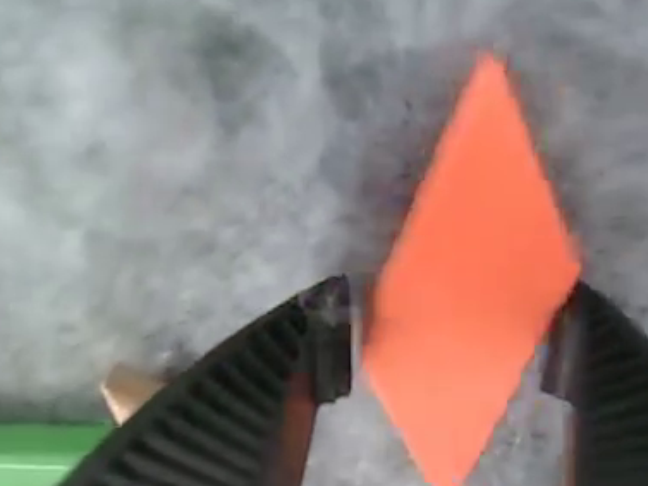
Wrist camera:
Input: How far does the orange parallelogram at (471, 268) lie from the point of view of this shot? Answer in mm.
Output: 105
Input: Judging from the image, how far is the orange parallelogram at (471, 268) from the spot at pixel (234, 443)? Answer in mm.
Output: 38
Input: Compare the depth of the spot at pixel (234, 443) and the spot at pixel (452, 431). Which is farther?
Output: spot at pixel (452, 431)
Input: The spot at pixel (103, 19) is how far from the spot at pixel (452, 431)? Answer in mm.
Output: 77
Input: Find the distance between the spot at pixel (535, 296) and the camera. Answer in mm.
Output: 106
